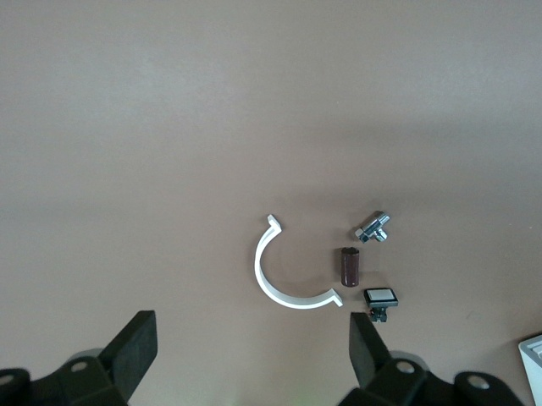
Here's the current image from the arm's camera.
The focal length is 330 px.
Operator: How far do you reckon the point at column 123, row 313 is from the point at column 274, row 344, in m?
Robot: Roughly 0.284 metres.
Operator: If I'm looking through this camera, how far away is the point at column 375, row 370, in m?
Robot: I'd say 0.114 metres.
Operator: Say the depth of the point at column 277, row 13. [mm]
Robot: 454 millimetres from the camera.
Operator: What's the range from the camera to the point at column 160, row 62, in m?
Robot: About 0.471 metres.
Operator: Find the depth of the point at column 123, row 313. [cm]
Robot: 59.3 centimetres.
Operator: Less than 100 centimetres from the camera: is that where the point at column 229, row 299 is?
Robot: Yes
